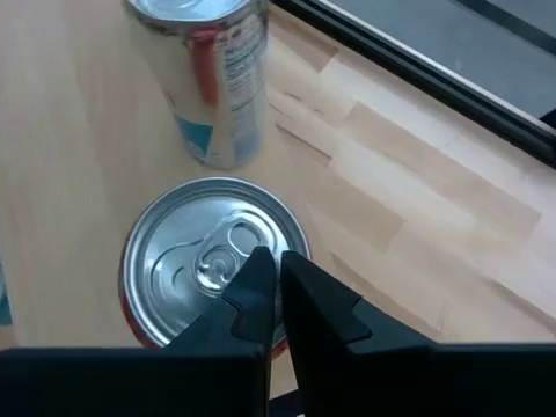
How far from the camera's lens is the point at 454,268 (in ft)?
1.270

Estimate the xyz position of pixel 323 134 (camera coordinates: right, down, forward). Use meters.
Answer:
(0.049, -0.080, 0.414)

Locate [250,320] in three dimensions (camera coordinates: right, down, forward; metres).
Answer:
(-0.005, 0.020, 0.066)

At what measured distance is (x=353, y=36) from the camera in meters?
0.435

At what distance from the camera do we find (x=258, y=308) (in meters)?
0.070

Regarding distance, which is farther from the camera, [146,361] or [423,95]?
[423,95]

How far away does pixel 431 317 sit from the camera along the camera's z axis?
0.374 meters

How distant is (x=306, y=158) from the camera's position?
406mm

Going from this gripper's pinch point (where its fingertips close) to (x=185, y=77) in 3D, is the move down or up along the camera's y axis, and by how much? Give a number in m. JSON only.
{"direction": "up", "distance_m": 0.068}

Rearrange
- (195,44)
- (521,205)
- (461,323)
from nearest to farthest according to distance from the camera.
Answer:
(195,44) < (461,323) < (521,205)

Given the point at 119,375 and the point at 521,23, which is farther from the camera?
the point at 521,23

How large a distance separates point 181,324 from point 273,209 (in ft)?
0.149

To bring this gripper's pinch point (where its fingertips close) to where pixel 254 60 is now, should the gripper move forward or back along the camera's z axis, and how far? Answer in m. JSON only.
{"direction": "forward", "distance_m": 0.033}

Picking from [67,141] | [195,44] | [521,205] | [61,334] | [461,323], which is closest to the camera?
[195,44]

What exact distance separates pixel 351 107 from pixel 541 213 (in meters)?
0.223

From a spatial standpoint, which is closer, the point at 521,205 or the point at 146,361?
the point at 146,361

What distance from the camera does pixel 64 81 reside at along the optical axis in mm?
253

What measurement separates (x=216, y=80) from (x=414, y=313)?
316mm

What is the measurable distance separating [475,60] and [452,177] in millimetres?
1267

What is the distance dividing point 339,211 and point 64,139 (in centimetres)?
26.2

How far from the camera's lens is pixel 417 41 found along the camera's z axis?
4.743 ft

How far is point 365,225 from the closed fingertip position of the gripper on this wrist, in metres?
0.296

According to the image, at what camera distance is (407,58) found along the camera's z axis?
429mm

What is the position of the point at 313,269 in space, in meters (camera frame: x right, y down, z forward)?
(0.008, 0.015, 0.092)

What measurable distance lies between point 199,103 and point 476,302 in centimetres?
34.3

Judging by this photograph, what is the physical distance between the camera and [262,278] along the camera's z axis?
0.280ft

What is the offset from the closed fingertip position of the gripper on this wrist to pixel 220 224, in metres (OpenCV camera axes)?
(-0.020, -0.013, 0.010)
